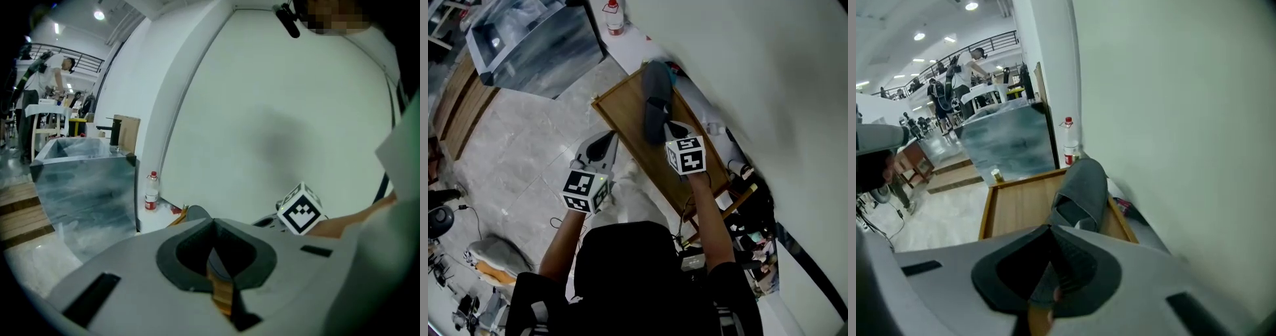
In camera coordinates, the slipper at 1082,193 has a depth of 23.8 cm.
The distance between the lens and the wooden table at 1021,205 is 27.4 cm.
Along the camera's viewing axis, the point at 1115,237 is 20.8 cm out.
